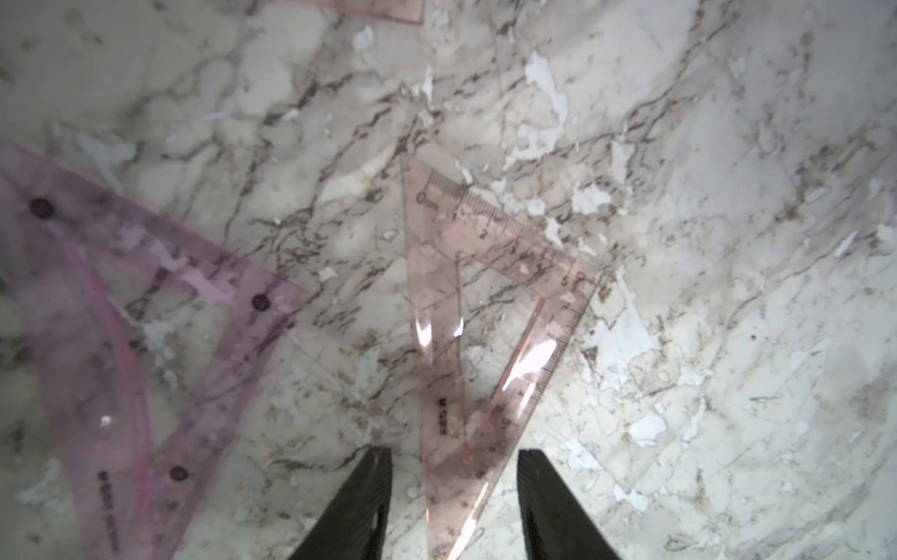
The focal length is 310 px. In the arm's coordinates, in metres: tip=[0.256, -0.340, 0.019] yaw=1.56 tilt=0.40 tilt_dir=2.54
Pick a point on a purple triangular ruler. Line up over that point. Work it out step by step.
Purple triangular ruler: at (146, 338)
Where the gripper would land: (446, 444)
Gap right in the picture ≈ -0.079 m
Gap up in the picture ≈ 0.039 m
Picture right, in the arm's axes = (cos(yaw), sin(yaw)) = (cos(1.56), sin(1.56)) = (0.011, 1.000)
Picture up, in the arm's axes = (-sin(yaw), cos(yaw)) = (-1.000, 0.011)
Move = gap right × picture right + gap up × picture up = -0.079 × (0.011, 1.000) + 0.039 × (-1.000, 0.011) = (-0.040, -0.079) m
Target = tip + move = (0.256, -0.340) + (-0.040, -0.079) = (0.216, -0.419) m
Distance to move = √((-0.040)² + (-0.079)²) = 0.089 m
Lined up to begin with (within 0.02 m)? 0.089 ≥ 0.02, so no
